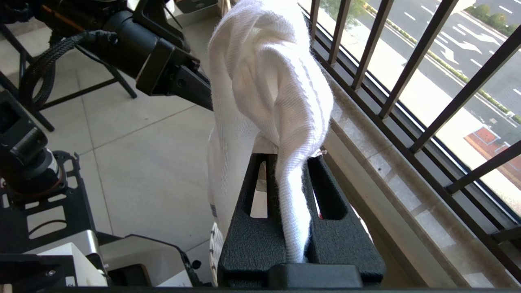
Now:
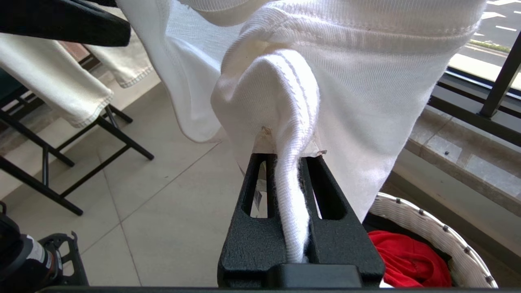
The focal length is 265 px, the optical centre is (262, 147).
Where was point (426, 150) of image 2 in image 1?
[367, 163]
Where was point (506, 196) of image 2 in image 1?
[404, 208]
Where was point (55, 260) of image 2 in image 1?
[63, 173]
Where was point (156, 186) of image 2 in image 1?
[134, 124]
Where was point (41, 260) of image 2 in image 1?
[55, 171]
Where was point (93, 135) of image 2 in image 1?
[73, 55]
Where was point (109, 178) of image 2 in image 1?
[87, 104]
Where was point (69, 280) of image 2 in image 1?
[73, 191]
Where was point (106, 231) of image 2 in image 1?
[77, 153]
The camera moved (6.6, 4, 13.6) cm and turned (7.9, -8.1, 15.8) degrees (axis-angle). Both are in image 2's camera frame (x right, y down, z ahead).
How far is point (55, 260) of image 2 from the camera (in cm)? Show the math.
Same point in image 1: (63, 173)
Lens distortion: small
Corrected for the turn = (63, 173) rotated by (-7.9, 8.1, -15.8) degrees = (128, 252)
Shift in x = 128 − 55 = 73 px
Pixels from centre = 128 − 262 = -134 px
Depth = (focal length × move right − pixels from centre × move ahead) / shift = (265 × 6.6 − (-134) × 13.6) / 73 = (1749 − (-1822.4)) / 73 = 3571.4 / 73 = 48.9 cm
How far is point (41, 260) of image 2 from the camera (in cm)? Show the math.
Same point in image 1: (55, 171)
Lens distortion: small
Corrected for the turn = (55, 171) rotated by (-7.9, 8.1, -15.8) degrees = (121, 252)
Shift in x = 121 − 41 = 80 px
Pixels from centre = 121 − 262 = -141 px
Depth = (focal length × move right − pixels from centre × move ahead) / shift = (265 × 6.6 − (-141) × 13.6) / 80 = (1749 − (-1917.6)) / 80 = 3666.6 / 80 = 45.8 cm
